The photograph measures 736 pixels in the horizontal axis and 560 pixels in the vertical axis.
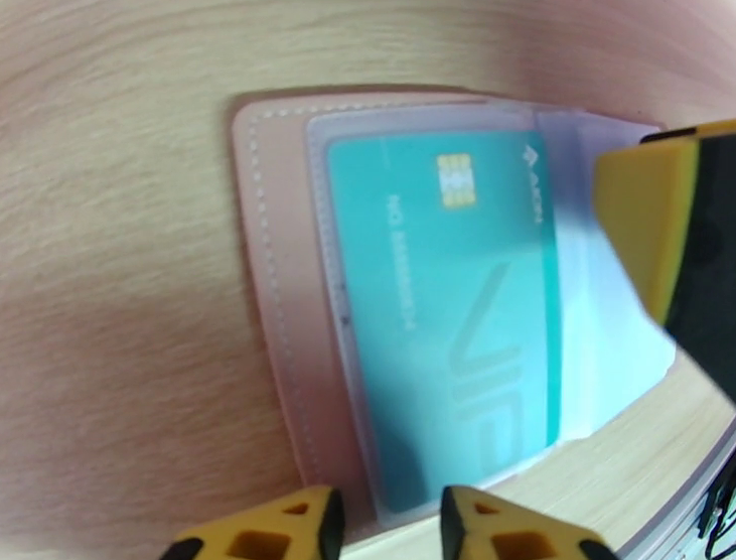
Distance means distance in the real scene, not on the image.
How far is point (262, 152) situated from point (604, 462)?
0.523ft

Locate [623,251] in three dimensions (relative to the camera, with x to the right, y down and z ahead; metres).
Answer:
(0.054, -0.006, 0.077)

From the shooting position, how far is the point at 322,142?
0.09 metres

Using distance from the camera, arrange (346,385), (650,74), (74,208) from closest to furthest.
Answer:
(74,208) → (346,385) → (650,74)

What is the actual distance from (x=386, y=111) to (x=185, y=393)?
0.07 meters

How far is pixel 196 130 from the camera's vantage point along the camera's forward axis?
0.07 meters

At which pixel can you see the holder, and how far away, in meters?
(269,281), 0.084 meters

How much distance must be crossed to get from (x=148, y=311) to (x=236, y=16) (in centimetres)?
6.5

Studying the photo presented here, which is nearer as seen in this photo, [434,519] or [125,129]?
[125,129]

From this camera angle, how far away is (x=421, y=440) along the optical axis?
96mm

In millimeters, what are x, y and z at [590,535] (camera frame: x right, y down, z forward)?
(42, 48, 60)

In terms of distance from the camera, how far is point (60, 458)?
0.223ft

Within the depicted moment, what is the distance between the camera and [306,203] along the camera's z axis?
0.09m

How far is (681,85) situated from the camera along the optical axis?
140 mm

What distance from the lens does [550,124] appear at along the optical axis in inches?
4.12

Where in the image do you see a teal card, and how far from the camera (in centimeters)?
(450, 321), 9.4 centimeters

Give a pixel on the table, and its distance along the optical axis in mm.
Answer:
(99, 230), 70 mm

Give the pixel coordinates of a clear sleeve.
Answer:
(603, 311)

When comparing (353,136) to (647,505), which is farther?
(647,505)

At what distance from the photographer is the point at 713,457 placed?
0.21 m
